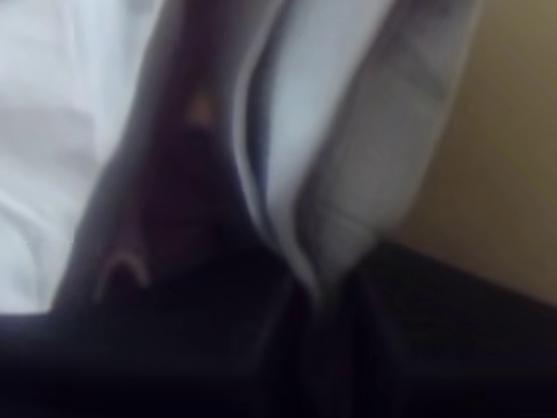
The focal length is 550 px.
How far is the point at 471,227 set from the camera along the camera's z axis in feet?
0.429

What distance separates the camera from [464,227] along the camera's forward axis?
0.431 ft

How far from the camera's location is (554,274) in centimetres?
12.0

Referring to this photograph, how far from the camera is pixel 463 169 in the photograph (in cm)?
13.3

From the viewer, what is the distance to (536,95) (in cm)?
12.7

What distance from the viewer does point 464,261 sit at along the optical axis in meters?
0.130

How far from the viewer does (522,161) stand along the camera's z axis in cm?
12.7
